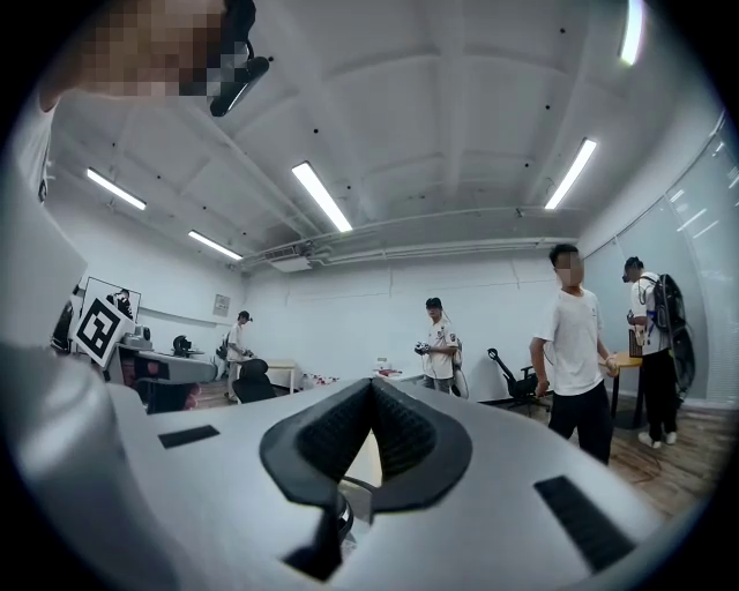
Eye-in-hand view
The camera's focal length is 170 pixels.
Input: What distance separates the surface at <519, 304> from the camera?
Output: 2.67 meters
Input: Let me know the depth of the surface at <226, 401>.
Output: 2.37 meters
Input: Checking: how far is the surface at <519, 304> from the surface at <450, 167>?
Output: 2.67 meters
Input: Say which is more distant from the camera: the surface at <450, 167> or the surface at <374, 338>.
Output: the surface at <374, 338>
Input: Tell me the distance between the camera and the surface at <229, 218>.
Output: 2.90 meters
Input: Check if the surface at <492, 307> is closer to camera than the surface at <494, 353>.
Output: no
